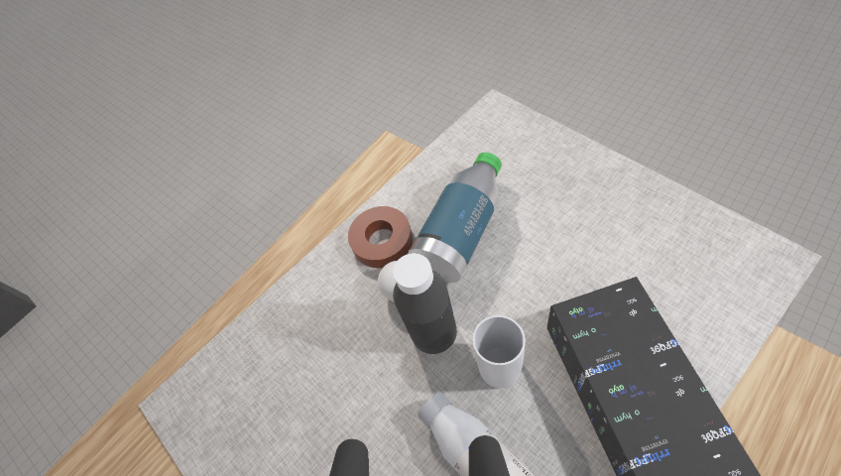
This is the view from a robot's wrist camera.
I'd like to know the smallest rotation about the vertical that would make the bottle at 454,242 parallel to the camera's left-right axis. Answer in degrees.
~63 deg.
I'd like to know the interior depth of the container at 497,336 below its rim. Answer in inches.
~2.9 in.
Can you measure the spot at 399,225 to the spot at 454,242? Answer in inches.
~3.5 in.
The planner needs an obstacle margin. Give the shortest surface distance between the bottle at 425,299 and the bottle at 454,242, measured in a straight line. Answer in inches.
~1.2 in.
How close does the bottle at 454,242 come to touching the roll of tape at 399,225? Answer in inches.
~0.6 in.
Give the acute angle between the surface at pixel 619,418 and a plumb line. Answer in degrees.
~90 deg.
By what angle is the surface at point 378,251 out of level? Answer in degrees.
~0 deg.
